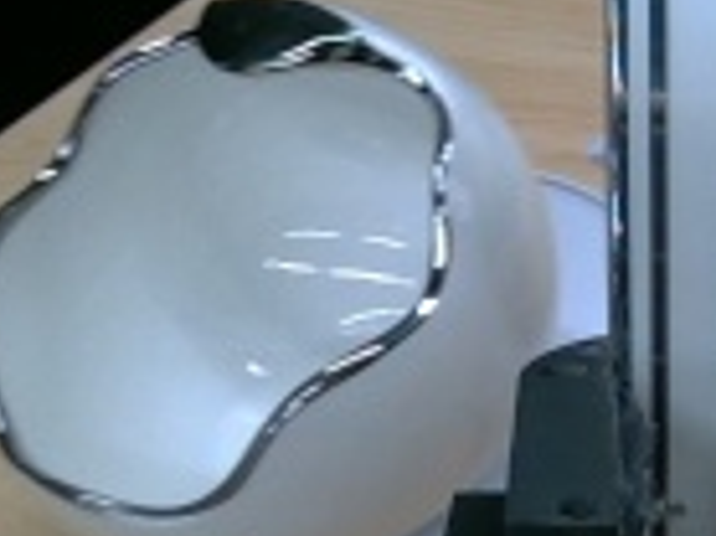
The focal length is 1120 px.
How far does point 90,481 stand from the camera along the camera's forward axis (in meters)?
0.26

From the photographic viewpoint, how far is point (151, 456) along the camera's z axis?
291 mm

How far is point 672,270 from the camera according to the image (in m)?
0.09

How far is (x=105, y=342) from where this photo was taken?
30.7 cm

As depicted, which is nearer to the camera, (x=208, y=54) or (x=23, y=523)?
(x=208, y=54)

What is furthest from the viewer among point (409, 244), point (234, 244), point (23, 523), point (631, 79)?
point (23, 523)

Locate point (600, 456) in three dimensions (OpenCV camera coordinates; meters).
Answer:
(0.018, 0.014, 0.082)

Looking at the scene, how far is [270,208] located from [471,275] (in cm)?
9.5

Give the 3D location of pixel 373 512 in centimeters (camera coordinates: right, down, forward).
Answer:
(0.3, 5.0, 23.0)

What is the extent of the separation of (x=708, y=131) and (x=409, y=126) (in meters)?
0.18

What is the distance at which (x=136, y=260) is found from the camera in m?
0.32

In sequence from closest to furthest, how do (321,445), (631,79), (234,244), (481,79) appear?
(631,79), (321,445), (234,244), (481,79)

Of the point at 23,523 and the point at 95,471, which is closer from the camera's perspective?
the point at 95,471

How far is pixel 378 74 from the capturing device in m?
0.25

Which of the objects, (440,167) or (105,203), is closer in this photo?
(440,167)

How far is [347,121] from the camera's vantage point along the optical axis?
282 mm

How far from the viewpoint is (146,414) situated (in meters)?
0.30

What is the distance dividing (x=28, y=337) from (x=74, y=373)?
1.5 centimetres

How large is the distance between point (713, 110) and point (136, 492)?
8.40 inches

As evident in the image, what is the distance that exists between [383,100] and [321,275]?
0.199ft

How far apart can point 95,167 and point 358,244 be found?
67mm

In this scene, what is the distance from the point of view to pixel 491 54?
1.517 feet

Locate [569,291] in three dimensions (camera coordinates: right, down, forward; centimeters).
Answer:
(6.1, 0.6, 32.0)
